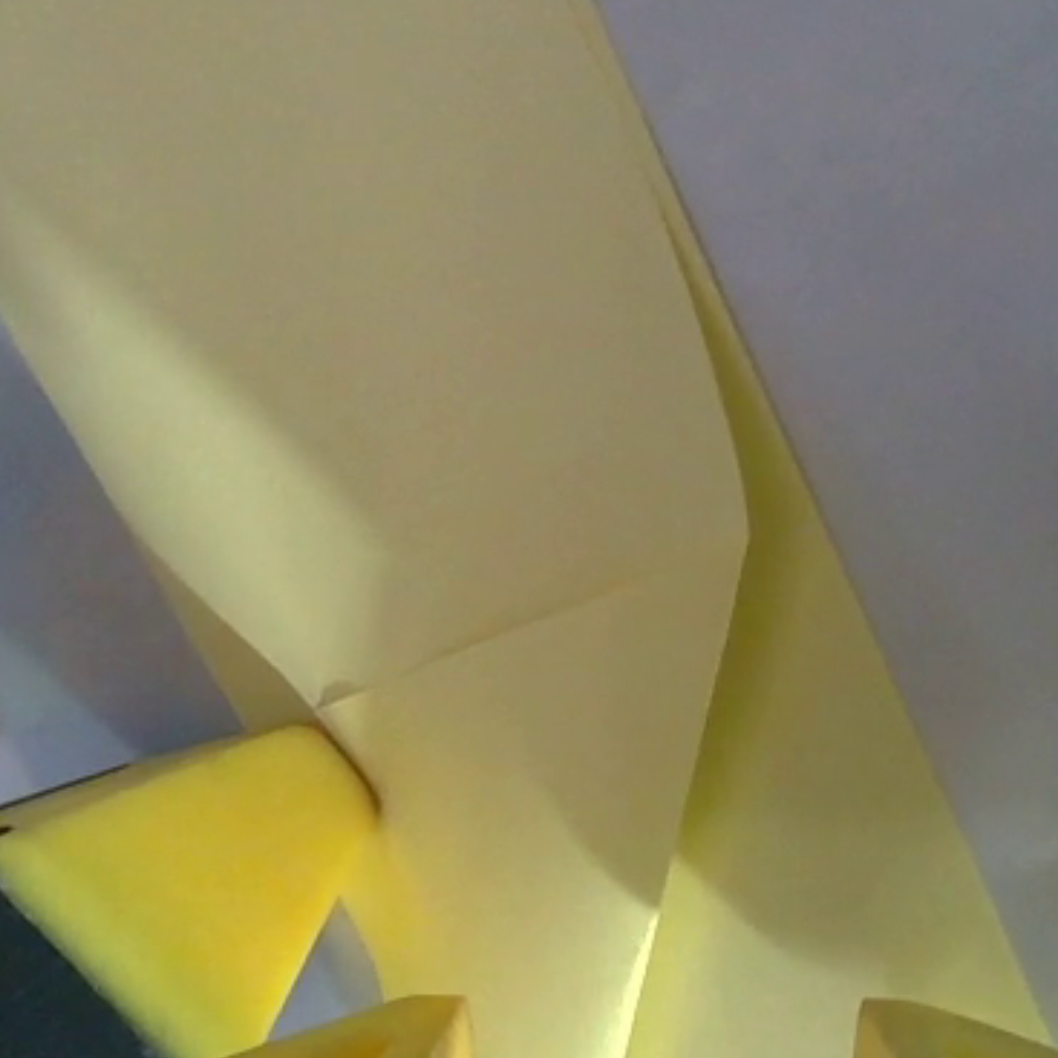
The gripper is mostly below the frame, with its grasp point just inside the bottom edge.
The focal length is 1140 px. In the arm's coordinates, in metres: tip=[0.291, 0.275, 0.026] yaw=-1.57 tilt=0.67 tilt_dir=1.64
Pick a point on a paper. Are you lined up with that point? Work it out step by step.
Paper: at (330, 243)
Going straight down, the gripper lands at: (763, 956)
Gap right in the image ≈ -0.049 m
Gap up in the image ≈ 0.058 m
Image right, in the arm's axes = (cos(yaw), sin(yaw)) = (cos(-1.57), sin(-1.57)) = (0.001, -1.000)
Image up, in the arm's axes = (-sin(yaw), cos(yaw)) = (1.000, 0.001)
Move = gap right * image right + gap up * image up = -0.049 * (0.001, -1.000) + 0.058 * (1.000, 0.001) = (0.058, 0.049) m
Target = tip + move = (0.291, 0.275) + (0.058, 0.049) = (0.349, 0.324) m
Length of the move = sqrt(0.058^2 + 0.049^2) = 0.076 m
Lined up (within 0.02 m)? 0.076 >= 0.02, so no
